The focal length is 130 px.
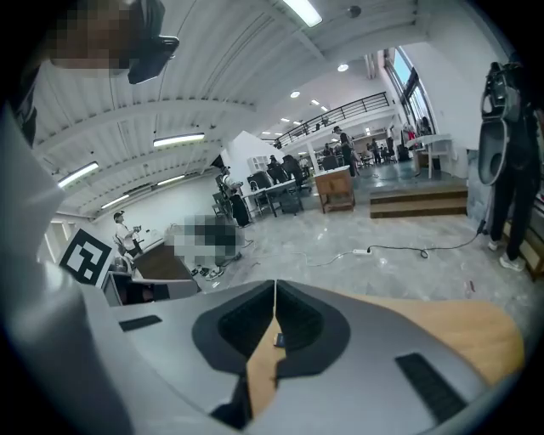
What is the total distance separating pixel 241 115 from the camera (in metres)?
2.575

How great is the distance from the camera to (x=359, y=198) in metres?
2.140

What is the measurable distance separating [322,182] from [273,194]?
1.624m

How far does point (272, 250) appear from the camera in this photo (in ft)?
5.819

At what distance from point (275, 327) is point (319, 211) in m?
2.455

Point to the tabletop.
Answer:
(476,335)

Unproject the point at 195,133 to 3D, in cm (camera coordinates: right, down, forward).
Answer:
(-178.7, -185.4, 226.1)

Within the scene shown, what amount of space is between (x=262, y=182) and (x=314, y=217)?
7.158 ft

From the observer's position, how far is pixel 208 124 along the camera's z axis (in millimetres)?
2488

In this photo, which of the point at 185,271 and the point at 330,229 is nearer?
the point at 185,271

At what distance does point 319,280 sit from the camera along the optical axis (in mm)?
1014

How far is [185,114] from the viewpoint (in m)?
1.799

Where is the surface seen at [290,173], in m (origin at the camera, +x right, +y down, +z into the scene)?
(0.384, -1.180, 3.335)

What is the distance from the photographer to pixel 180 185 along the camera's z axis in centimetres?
440.0

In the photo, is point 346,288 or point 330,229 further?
point 330,229

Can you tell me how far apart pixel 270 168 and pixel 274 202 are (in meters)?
1.026

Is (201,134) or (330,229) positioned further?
(201,134)

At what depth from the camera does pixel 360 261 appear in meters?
1.012
